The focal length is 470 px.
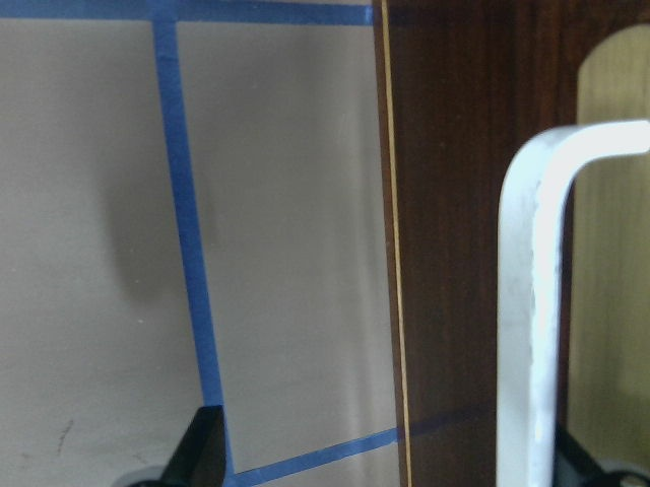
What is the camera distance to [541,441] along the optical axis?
12.2cm

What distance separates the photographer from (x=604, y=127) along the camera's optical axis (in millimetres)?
120

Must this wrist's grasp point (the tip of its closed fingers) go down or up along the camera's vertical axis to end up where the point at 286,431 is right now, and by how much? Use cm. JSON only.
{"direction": "down", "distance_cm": 4.7}

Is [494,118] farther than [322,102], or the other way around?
[322,102]

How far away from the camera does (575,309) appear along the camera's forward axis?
0.142 meters

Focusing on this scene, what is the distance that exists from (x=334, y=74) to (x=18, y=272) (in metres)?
0.175

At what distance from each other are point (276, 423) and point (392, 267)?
0.108 meters

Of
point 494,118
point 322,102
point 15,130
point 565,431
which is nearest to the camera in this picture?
point 565,431

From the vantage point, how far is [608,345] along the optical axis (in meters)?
0.136

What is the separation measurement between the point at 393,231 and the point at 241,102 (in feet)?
0.340

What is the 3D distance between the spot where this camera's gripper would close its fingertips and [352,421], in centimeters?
12.7

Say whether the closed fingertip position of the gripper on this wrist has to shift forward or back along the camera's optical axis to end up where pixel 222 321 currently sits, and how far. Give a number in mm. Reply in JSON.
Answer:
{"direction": "forward", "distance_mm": 81}

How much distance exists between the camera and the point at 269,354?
9.98 inches

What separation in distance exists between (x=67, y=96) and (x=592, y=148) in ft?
0.661

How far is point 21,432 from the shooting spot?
0.217 meters

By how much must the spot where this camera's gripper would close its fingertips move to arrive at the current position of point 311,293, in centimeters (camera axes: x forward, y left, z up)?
(9.6, 2.1, 3.1)

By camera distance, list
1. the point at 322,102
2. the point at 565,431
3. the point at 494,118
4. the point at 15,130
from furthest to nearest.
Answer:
the point at 322,102
the point at 15,130
the point at 494,118
the point at 565,431

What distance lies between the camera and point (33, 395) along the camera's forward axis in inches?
8.50

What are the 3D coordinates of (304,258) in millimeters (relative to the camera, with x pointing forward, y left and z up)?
(251, 13, -7)

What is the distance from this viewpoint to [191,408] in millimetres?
243

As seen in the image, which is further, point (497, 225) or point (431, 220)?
point (431, 220)

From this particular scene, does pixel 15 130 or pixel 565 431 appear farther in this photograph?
pixel 15 130

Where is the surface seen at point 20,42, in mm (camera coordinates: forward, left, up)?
(193, 127, 84)

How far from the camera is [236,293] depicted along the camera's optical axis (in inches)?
9.52

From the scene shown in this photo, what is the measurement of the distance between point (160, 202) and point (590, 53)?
0.180 metres

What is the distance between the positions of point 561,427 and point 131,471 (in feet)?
0.679

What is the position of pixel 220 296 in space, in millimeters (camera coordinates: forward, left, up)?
(239, 54, -26)
